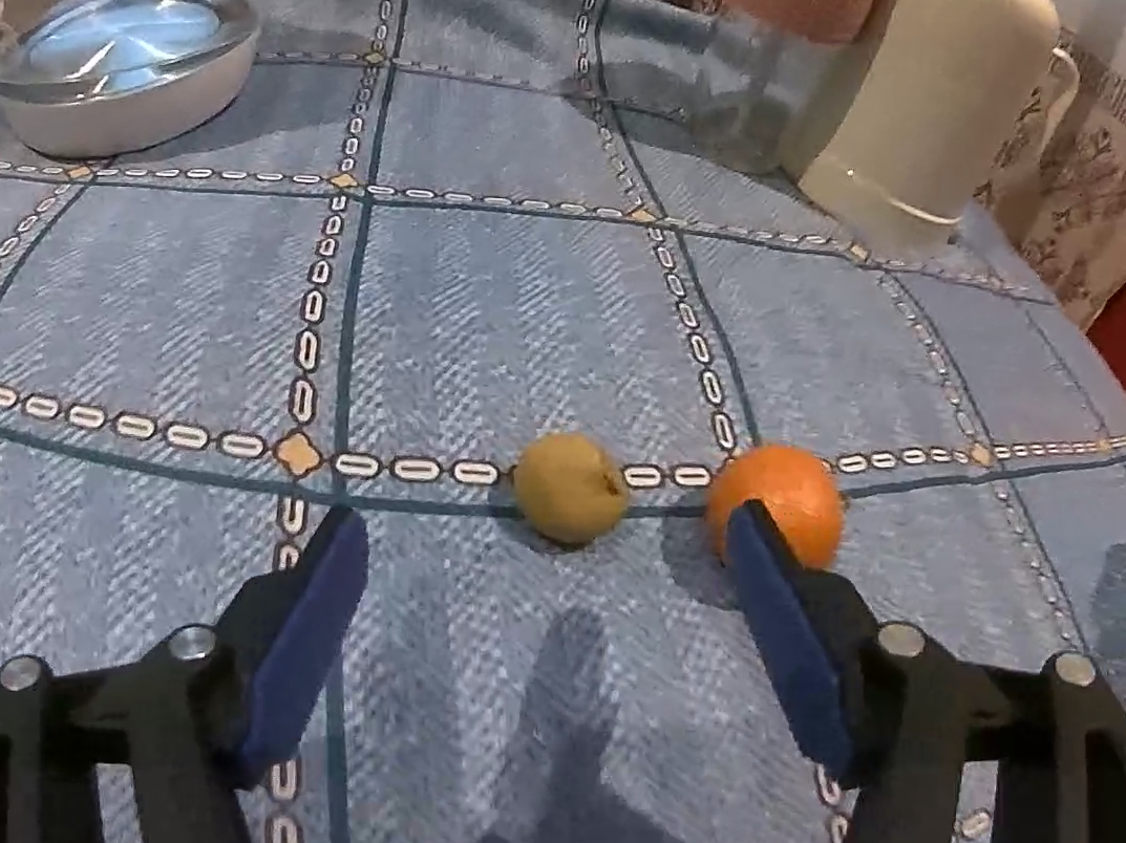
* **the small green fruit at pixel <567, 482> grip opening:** 2.6 cm
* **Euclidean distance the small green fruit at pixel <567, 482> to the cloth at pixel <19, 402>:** 15.6 cm
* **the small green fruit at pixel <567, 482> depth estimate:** 15.3 cm
